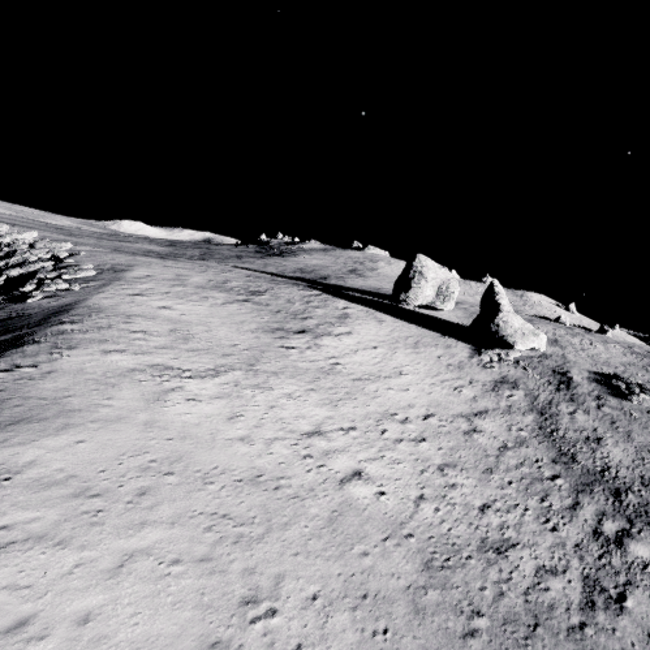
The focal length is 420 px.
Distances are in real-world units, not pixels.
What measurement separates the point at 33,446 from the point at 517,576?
16.9 metres

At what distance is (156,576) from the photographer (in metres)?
11.2

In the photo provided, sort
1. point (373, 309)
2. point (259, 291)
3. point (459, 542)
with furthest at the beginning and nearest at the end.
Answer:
point (373, 309)
point (259, 291)
point (459, 542)

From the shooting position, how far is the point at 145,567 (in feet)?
37.1

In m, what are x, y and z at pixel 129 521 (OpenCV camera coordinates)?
(-5.51, 5.56, 12.47)

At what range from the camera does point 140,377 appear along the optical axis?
2013 cm

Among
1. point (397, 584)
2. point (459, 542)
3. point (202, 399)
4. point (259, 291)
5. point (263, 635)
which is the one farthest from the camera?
point (259, 291)

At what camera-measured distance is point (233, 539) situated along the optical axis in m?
13.1

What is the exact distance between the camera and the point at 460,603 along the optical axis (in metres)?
13.1

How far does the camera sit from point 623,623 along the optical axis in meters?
13.6

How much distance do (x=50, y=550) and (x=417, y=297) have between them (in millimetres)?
42279

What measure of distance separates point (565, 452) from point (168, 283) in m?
31.4

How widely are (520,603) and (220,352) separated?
732 inches

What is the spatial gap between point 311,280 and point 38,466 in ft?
164

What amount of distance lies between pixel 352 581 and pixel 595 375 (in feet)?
101

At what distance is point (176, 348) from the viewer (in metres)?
24.1

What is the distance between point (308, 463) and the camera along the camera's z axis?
707 inches

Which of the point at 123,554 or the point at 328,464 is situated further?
the point at 328,464

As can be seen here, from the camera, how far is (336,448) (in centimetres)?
1953

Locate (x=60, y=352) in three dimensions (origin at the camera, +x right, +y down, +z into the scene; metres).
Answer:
(-12.45, 1.25, 20.53)

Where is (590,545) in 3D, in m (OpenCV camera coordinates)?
(10.92, 8.99, 17.00)

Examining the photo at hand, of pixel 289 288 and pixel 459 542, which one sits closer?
pixel 459 542

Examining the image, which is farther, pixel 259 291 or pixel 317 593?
pixel 259 291
